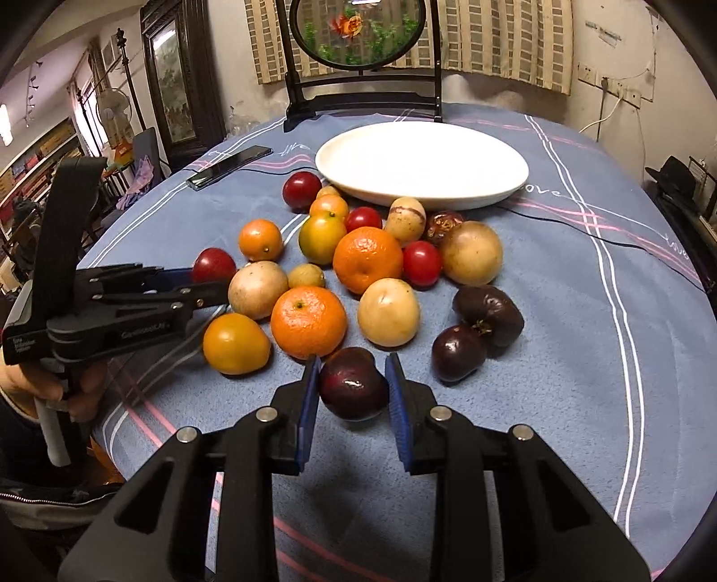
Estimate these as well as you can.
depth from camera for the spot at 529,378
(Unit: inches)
5

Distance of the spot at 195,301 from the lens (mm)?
157

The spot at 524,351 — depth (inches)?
6

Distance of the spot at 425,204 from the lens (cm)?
22

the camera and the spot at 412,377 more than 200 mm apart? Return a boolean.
False

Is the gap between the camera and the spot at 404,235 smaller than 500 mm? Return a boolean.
True

